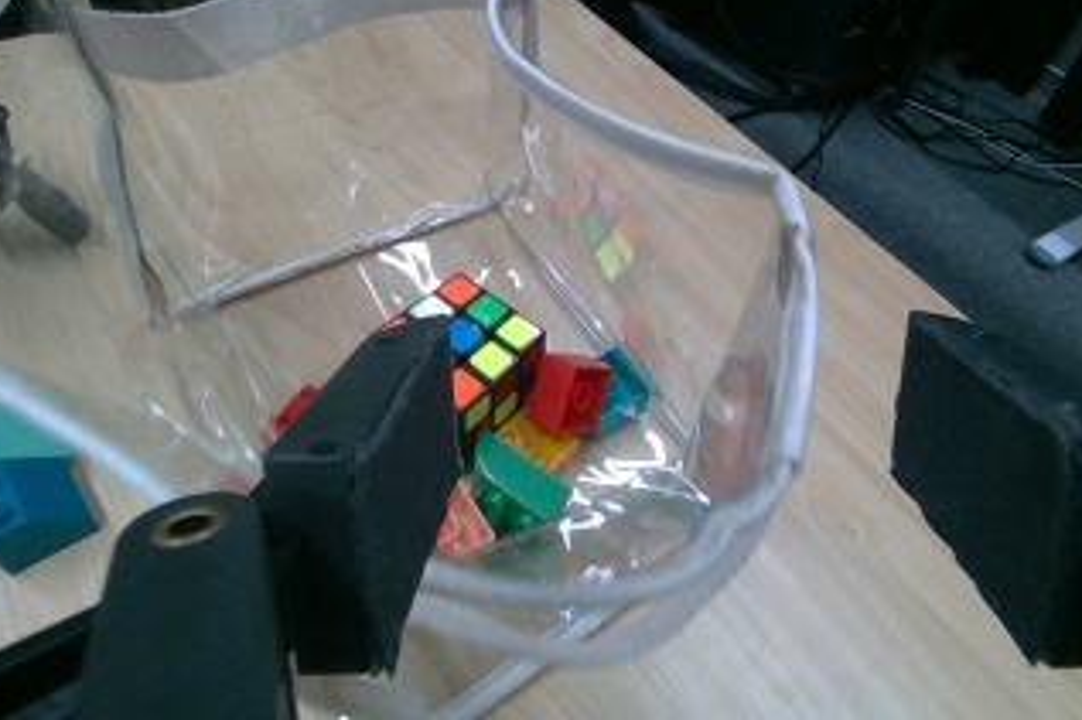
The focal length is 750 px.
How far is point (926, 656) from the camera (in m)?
0.324
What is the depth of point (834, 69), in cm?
174.7
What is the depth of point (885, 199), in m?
1.652
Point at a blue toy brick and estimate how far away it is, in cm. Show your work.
Position in the image: (25, 506)
Endpoints: (4, 462), (46, 555)
Size in the image = √((46 − 4)² + (555 − 462)²) = 102 px
Physical size ≈ 3.9 cm
Distance from the camera = focal length × physical size / size in the image = 750 × 3.9 / 102 = 28.7 cm
